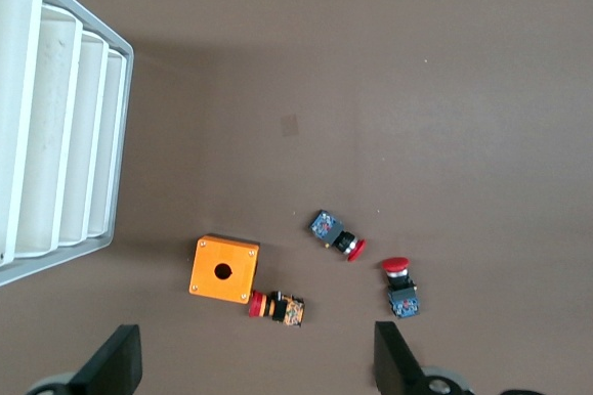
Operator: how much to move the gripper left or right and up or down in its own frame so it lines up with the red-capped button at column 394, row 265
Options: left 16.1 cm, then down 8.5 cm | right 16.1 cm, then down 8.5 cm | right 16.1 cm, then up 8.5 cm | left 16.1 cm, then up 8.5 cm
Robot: right 16.1 cm, then down 8.5 cm
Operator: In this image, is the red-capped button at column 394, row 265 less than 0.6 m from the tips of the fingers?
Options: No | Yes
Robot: Yes
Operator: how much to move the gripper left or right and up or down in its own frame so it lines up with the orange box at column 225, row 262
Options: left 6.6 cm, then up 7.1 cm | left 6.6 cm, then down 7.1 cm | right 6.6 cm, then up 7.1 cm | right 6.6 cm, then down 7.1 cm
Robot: left 6.6 cm, then down 7.1 cm
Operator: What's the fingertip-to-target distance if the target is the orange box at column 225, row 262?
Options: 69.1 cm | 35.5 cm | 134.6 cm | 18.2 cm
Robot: 35.5 cm
